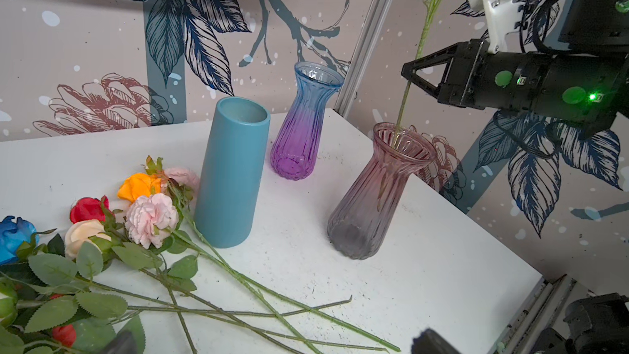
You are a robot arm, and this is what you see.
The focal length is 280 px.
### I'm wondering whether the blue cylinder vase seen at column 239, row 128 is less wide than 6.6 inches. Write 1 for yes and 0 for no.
1

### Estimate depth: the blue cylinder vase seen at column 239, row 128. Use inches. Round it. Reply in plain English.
The blue cylinder vase seen at column 239, row 128 is at a depth of 14 inches.

